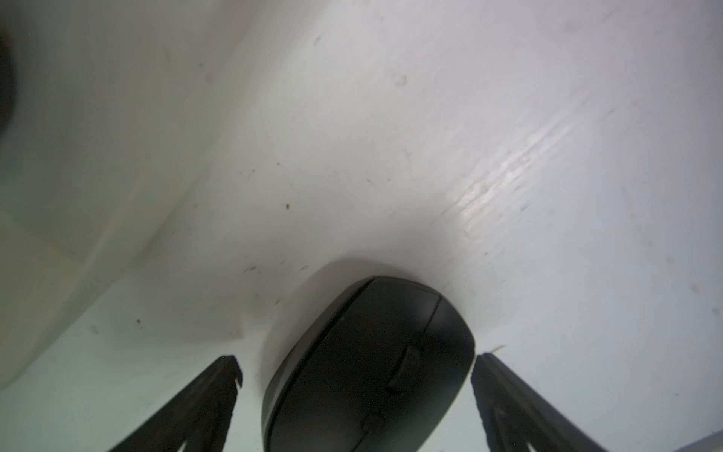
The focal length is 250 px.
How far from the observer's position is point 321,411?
95mm

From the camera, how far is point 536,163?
0.266 feet

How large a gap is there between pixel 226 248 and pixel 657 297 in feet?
0.543

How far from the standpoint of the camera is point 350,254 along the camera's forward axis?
93 mm

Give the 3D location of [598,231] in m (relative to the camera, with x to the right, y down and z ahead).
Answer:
(0.085, 0.003, 0.089)

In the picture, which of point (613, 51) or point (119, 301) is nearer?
point (613, 51)

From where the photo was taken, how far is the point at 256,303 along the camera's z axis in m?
0.102

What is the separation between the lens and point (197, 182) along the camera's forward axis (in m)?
0.085

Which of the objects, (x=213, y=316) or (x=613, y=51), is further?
(x=213, y=316)

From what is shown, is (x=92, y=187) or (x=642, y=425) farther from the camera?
(x=642, y=425)

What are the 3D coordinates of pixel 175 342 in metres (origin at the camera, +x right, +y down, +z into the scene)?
(-0.079, 0.049, 0.109)

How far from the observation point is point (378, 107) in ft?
0.251

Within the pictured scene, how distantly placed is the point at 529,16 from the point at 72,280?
17.6 cm

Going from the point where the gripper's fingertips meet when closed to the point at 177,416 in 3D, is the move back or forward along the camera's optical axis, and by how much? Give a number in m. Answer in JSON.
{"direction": "back", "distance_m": 0.030}

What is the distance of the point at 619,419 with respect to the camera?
0.121 m

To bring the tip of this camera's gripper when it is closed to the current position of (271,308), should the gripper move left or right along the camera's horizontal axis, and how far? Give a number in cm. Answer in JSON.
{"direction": "left", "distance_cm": 3.5}

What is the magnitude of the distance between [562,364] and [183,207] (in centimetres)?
16.4

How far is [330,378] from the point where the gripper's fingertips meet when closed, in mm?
11

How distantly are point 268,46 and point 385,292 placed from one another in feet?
0.260

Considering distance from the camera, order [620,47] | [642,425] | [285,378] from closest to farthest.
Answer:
[620,47]
[285,378]
[642,425]

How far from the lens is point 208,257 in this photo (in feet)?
0.311

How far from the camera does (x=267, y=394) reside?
109 mm

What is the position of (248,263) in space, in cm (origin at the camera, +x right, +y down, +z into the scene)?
(-4.1, 1.4, 9.5)

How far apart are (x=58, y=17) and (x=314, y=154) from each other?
0.076 meters

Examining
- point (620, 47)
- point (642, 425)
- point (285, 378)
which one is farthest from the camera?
point (642, 425)

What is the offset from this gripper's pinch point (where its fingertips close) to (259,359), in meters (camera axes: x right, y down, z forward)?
(-0.043, 0.006, 0.017)

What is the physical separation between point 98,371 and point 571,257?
0.675ft
